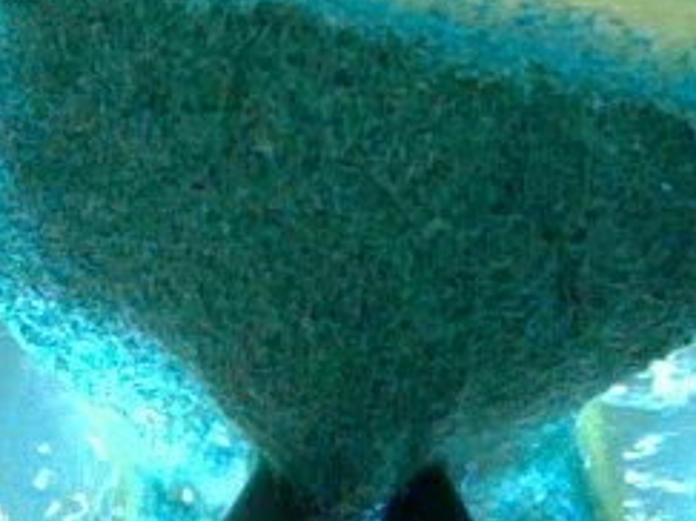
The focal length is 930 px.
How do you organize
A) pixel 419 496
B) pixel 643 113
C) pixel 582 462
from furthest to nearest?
pixel 582 462, pixel 419 496, pixel 643 113

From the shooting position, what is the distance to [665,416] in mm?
105

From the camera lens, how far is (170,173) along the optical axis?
0.067 metres

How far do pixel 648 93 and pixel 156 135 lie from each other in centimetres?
3.4

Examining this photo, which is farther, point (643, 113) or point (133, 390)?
point (133, 390)

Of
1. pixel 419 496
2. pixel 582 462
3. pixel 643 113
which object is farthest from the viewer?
pixel 582 462

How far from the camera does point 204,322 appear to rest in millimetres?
74

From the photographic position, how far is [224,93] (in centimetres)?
6.3

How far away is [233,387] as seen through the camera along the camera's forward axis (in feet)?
0.253

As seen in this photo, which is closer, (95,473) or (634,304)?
(634,304)

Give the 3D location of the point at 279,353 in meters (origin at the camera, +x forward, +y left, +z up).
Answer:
(0.074, 0.005, -0.007)

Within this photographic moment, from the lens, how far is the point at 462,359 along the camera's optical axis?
73mm

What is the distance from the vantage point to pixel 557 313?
7.0cm

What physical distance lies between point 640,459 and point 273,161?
6.5 cm

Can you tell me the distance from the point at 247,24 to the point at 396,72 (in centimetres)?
1.0

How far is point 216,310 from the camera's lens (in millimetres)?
73

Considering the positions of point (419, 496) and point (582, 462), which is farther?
point (582, 462)

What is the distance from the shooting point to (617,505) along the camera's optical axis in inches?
4.39

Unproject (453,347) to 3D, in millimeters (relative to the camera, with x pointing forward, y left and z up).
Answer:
(72, -8, -7)

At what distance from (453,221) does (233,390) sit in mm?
24

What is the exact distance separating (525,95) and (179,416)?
0.142 ft

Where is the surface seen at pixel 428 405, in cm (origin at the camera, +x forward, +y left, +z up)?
(7.5, -0.6, -1.1)

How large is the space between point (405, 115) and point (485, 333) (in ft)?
0.061
